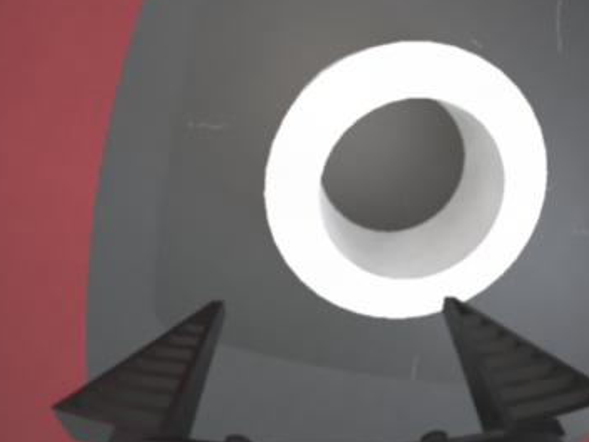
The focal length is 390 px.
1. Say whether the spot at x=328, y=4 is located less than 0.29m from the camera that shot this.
yep
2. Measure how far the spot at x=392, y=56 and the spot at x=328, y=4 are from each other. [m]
around 0.058m
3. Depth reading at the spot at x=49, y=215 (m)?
around 1.249m
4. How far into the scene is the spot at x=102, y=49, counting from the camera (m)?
around 1.006m
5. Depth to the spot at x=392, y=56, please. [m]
around 0.121m
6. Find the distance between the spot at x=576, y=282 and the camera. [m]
around 0.210m
